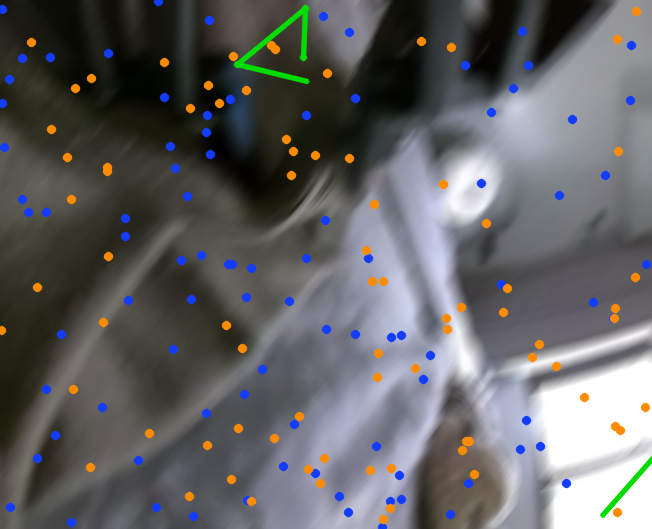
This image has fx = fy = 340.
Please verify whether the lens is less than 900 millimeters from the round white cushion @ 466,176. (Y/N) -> N
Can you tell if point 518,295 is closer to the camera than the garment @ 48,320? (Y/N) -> N
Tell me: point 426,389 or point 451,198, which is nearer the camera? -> point 426,389
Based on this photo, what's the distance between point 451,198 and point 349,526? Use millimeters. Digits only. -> 1539
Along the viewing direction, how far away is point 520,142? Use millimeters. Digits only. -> 1675
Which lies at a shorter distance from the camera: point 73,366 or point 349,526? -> point 73,366
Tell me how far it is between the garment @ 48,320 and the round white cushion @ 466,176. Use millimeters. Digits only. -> 1633
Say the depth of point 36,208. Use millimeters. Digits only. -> 59
